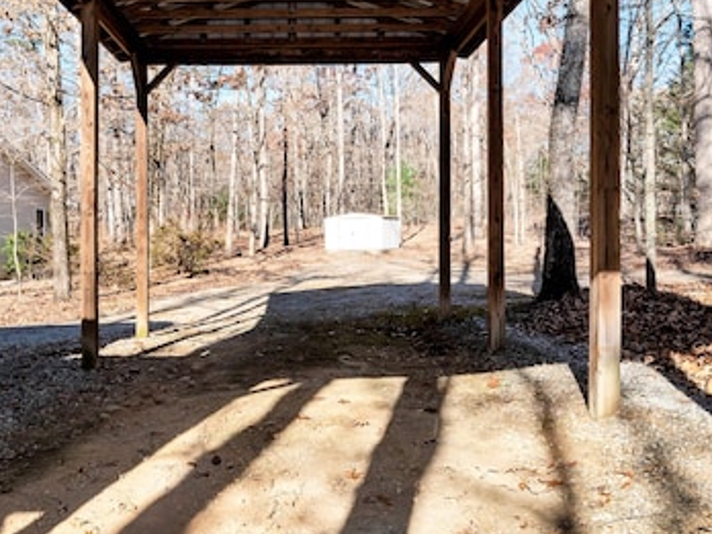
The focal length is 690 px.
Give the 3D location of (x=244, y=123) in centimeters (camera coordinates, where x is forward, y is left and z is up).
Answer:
(3272, 542, 691)

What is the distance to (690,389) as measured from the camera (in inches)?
217

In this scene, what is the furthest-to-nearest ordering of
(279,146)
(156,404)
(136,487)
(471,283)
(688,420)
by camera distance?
(279,146) → (471,283) → (156,404) → (688,420) → (136,487)

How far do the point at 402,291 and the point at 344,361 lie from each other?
21.4 feet

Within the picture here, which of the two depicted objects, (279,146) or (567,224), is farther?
(279,146)

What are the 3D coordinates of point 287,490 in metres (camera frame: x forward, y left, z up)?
(3.84, 0.39, -1.23)

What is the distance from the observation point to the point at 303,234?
3188 centimetres

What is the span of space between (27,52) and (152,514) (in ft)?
56.0

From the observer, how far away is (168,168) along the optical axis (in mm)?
34923

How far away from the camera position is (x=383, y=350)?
7.73 meters

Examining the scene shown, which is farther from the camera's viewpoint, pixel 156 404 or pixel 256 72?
pixel 256 72

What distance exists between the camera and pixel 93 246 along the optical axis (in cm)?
721

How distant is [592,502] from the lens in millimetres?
3673

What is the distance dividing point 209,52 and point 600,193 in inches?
271

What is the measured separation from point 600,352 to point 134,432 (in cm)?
328

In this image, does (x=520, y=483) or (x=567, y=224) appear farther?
(x=567, y=224)

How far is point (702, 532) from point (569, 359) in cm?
346

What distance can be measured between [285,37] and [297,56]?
0.89 meters

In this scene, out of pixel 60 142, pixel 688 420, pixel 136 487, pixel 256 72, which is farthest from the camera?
pixel 256 72

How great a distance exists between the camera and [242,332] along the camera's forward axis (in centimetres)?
937

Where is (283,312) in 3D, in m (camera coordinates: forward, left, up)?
(11.23, 1.21, -0.73)

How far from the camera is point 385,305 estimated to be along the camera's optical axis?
11.5m

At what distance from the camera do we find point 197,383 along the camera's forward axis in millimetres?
6428
